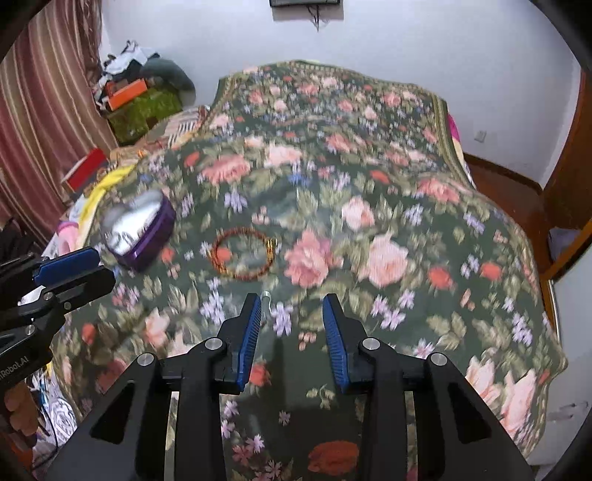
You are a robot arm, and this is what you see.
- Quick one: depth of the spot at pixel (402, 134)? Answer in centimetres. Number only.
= 51.1
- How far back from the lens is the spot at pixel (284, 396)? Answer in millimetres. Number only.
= 131
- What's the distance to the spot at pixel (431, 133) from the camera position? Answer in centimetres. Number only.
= 51.4
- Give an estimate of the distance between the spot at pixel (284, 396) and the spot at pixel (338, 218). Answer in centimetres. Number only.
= 16.7
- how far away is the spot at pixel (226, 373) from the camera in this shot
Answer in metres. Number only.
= 0.066
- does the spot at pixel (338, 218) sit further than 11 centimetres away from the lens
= Yes.
